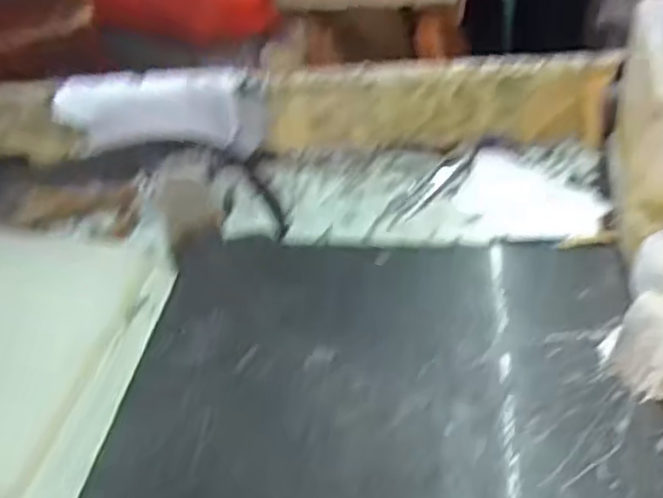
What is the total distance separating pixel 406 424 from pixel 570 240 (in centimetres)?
19.3

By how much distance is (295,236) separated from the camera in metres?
0.53

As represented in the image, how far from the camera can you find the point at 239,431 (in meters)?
0.40

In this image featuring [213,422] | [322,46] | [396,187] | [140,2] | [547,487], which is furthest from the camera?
[140,2]

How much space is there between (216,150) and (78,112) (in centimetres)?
10.4

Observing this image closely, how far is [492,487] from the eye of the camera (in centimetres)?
33.6

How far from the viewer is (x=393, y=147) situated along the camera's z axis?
1.912 feet

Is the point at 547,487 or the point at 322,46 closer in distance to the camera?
the point at 547,487

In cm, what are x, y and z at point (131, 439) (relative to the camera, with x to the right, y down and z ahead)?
(-11.1, 11.1, 40.7)

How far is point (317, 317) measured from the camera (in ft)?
1.46

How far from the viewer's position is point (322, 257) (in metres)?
0.48

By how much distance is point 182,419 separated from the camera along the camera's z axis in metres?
0.41

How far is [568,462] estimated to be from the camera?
335 millimetres

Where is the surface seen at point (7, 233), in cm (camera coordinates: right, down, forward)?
(-23.7, -0.8, 57.4)

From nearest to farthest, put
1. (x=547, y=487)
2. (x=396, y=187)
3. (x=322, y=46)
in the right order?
1. (x=547, y=487)
2. (x=396, y=187)
3. (x=322, y=46)

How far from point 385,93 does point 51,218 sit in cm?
28.1

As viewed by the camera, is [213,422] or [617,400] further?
[213,422]

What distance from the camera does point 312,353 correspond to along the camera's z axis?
425 mm

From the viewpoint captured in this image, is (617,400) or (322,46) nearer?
(617,400)

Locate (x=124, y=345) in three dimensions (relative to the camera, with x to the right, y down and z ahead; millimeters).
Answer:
(-136, 68, 491)

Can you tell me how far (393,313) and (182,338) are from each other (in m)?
0.14

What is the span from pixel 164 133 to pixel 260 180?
9.0cm

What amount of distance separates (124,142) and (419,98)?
0.25 metres
